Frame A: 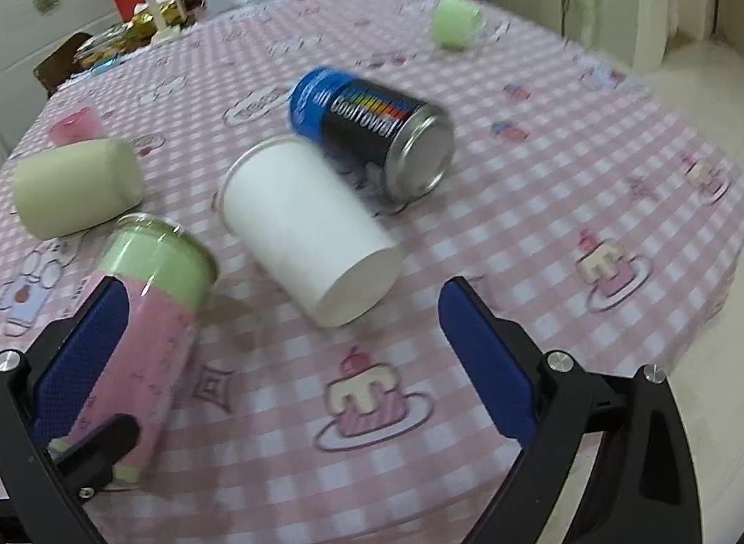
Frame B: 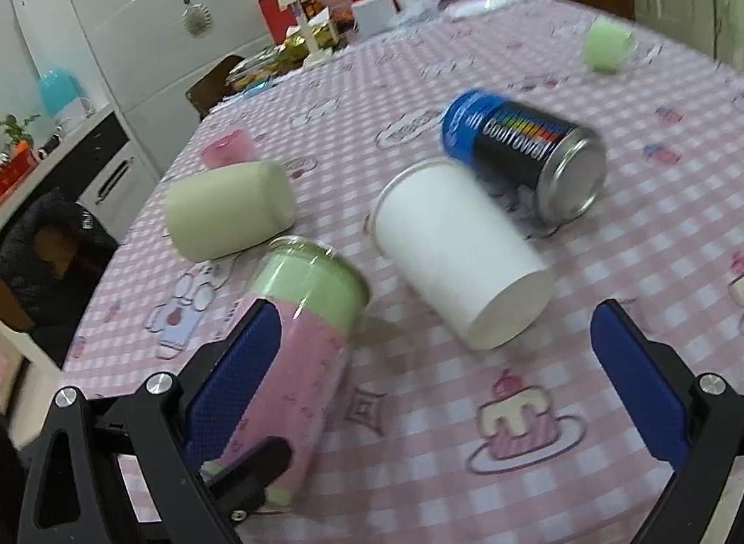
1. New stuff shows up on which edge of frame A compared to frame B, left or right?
right
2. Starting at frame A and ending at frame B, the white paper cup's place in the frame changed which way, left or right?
right
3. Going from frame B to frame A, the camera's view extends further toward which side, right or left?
right
